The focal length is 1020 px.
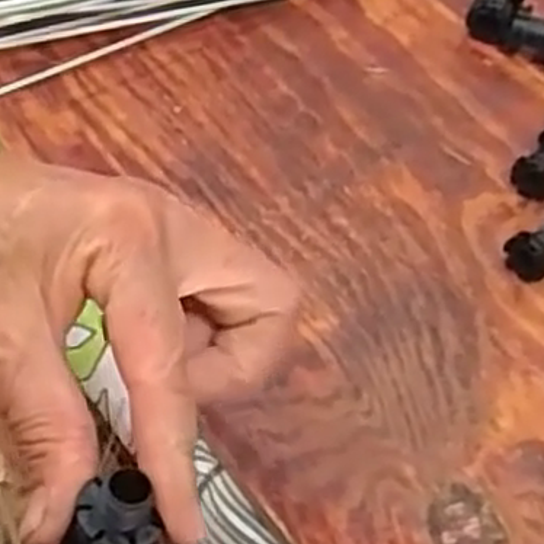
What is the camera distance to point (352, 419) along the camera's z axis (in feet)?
1.315

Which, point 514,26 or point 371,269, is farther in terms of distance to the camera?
point 514,26

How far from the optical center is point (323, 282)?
43.7 centimetres

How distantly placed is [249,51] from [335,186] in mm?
95

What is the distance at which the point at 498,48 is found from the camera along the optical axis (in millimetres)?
531

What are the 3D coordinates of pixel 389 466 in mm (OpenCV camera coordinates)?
(44, 74, 391)

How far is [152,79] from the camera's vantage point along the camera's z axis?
0.494 meters

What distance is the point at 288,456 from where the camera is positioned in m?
0.390

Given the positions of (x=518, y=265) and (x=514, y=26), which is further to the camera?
(x=514, y=26)

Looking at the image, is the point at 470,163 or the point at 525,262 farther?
the point at 470,163

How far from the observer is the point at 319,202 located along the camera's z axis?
1.515 ft

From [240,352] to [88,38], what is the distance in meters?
0.256

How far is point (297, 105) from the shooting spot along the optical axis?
1.629 ft

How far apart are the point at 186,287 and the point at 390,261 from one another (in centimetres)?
17.3

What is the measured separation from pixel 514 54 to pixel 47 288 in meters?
0.338

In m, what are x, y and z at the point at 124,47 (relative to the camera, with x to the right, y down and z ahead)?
(-0.073, -0.111, 0.503)

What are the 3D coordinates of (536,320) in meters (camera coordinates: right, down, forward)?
(0.110, 0.021, 0.437)

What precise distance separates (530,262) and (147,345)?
225 mm

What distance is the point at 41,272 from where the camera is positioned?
271 mm

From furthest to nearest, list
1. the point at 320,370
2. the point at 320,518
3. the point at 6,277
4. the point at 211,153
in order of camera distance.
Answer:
the point at 211,153 → the point at 320,370 → the point at 320,518 → the point at 6,277

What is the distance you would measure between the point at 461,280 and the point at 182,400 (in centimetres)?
20.8

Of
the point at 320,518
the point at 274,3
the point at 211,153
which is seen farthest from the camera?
the point at 274,3

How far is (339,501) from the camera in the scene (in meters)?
0.380
